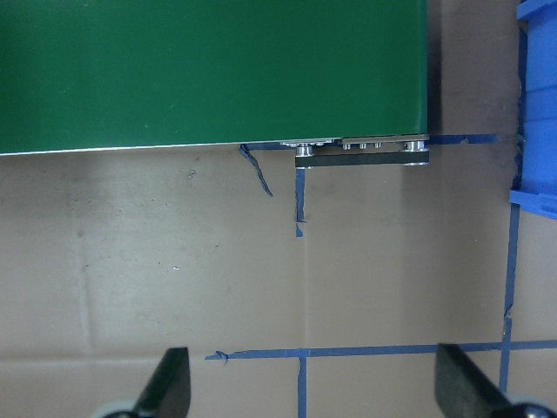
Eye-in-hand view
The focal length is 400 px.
(1) fingertips to the blue bin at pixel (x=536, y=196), full move in tool frame pls
Solution: It's 23.6 cm to the right, 4.9 cm up and 23.4 cm forward.
